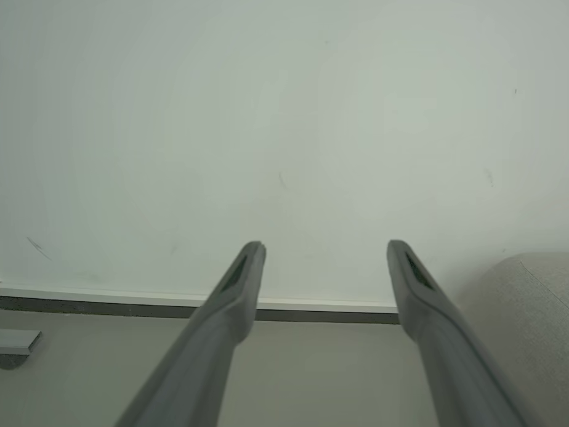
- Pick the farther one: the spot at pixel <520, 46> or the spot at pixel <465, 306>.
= spot at pixel <465, 306>
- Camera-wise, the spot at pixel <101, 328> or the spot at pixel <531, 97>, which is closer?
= spot at pixel <531, 97>
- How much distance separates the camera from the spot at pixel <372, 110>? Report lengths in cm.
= 52.7
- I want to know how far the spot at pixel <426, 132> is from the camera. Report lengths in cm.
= 54.4
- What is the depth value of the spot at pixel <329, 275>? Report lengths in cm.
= 69.1
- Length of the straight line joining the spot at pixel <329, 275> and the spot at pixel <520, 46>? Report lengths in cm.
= 57.4
